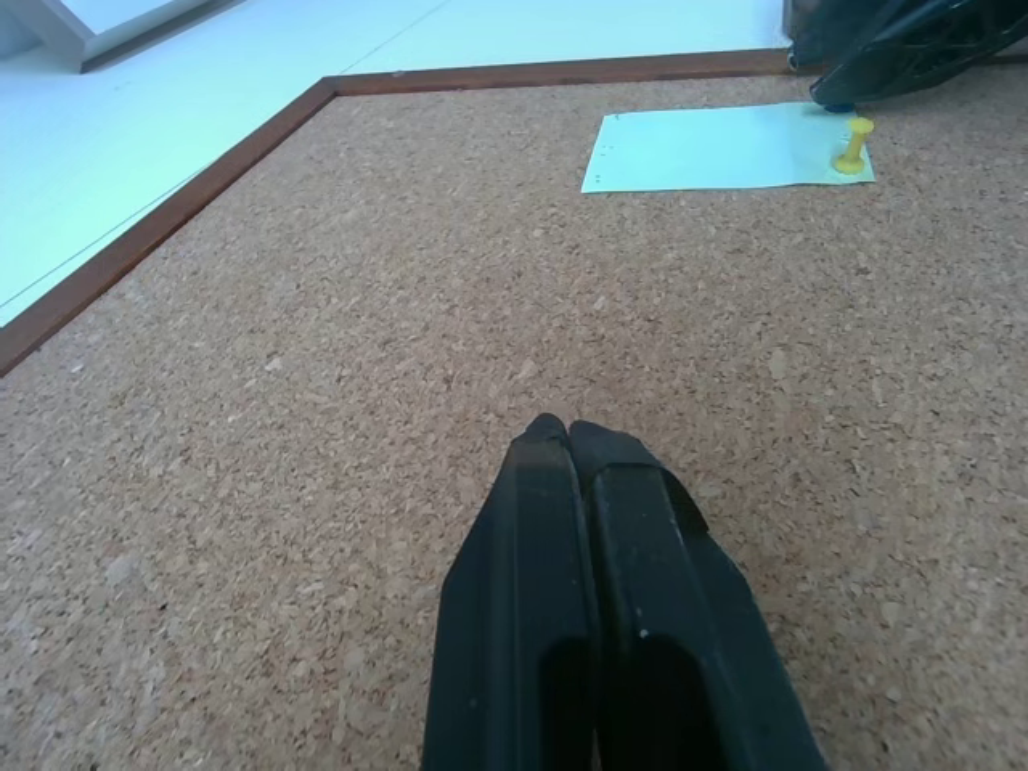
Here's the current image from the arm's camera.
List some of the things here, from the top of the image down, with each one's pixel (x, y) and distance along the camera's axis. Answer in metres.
1. light blue paper: [787, 143], 0.183 m
2. yellow push pin: [848, 163], 0.169 m
3. cork board: [240, 490], 0.125 m

